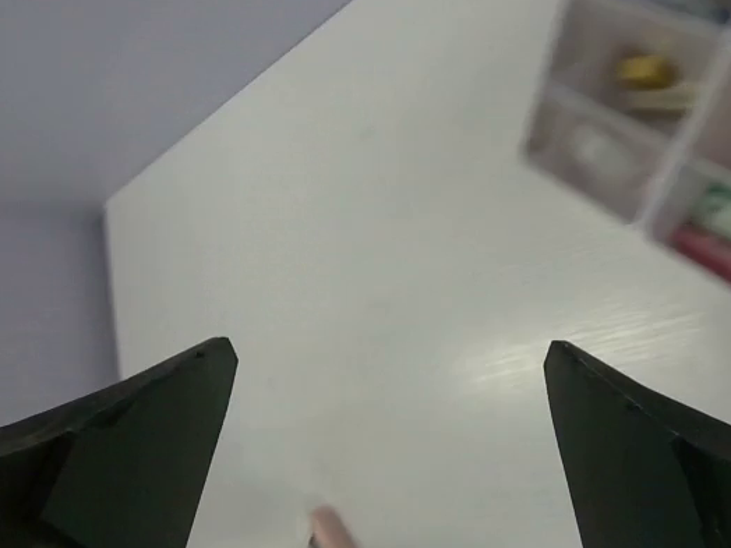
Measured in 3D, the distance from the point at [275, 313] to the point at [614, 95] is 41 cm.
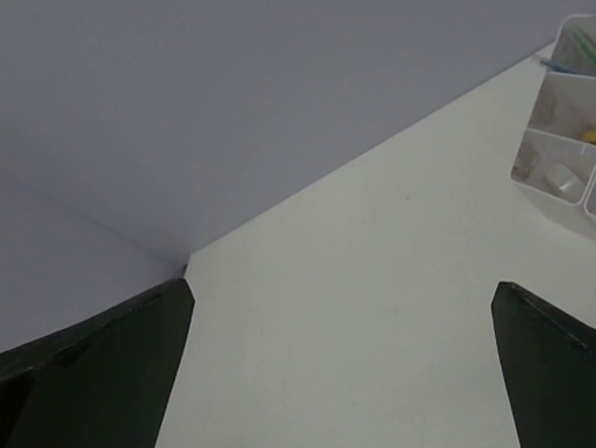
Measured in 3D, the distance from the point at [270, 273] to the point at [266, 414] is 24 cm.
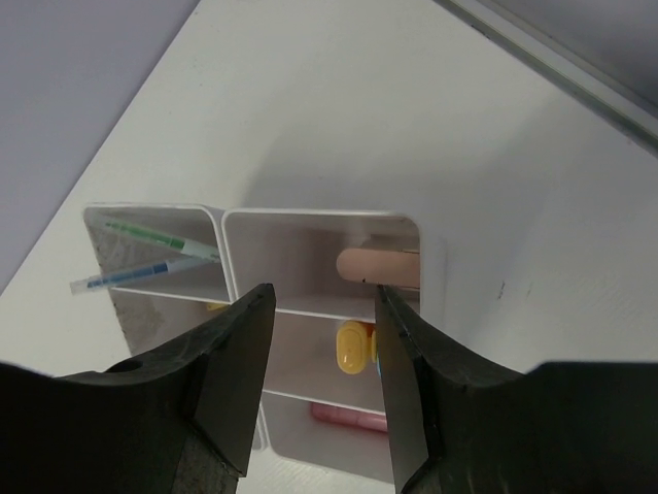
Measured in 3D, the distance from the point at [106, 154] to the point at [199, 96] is 12 cm.
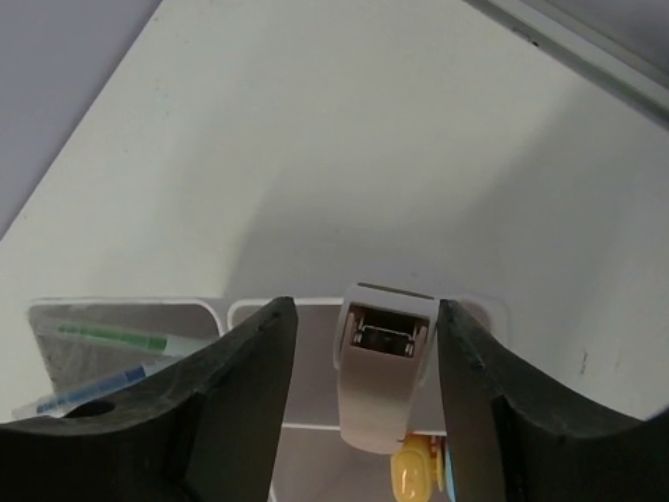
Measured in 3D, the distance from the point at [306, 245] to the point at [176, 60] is 16 cm.
